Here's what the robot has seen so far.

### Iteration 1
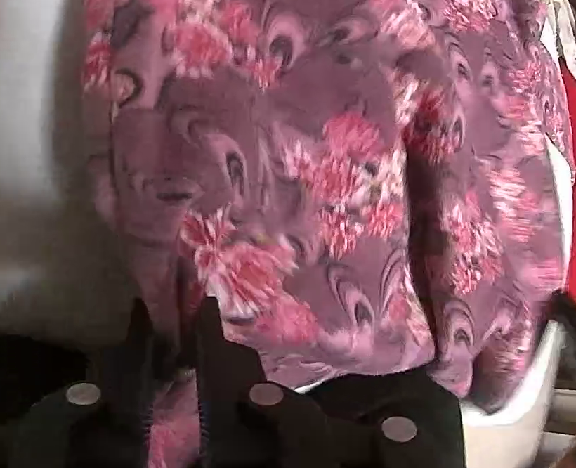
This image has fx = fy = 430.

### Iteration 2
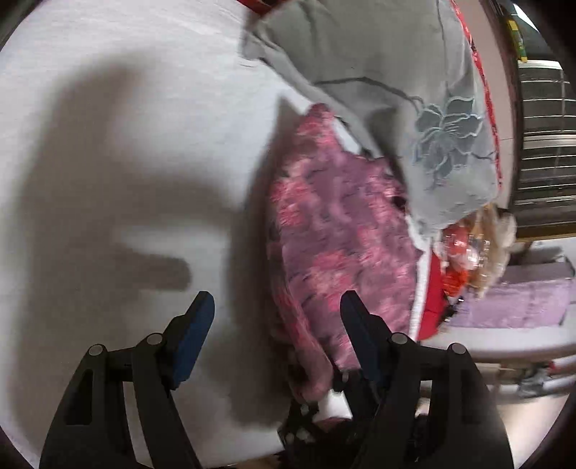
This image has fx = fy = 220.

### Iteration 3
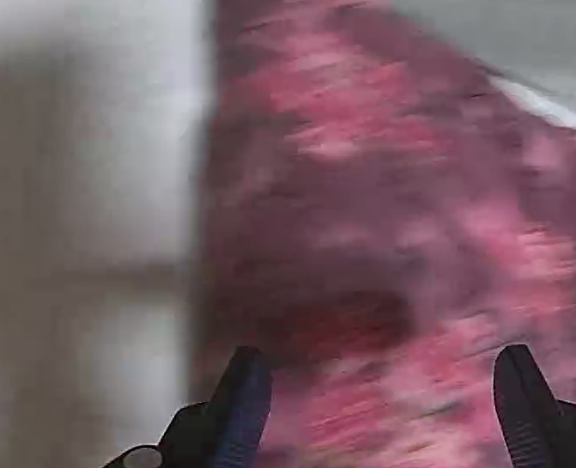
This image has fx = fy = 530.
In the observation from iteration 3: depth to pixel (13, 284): 15.9 centimeters
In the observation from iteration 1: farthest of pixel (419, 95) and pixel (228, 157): pixel (419, 95)
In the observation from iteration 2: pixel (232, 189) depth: 16.2 centimeters
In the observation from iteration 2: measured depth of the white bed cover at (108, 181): 10.4 centimeters
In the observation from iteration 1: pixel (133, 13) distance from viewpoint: 10.0 centimeters
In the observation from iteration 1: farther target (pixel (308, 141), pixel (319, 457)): pixel (308, 141)
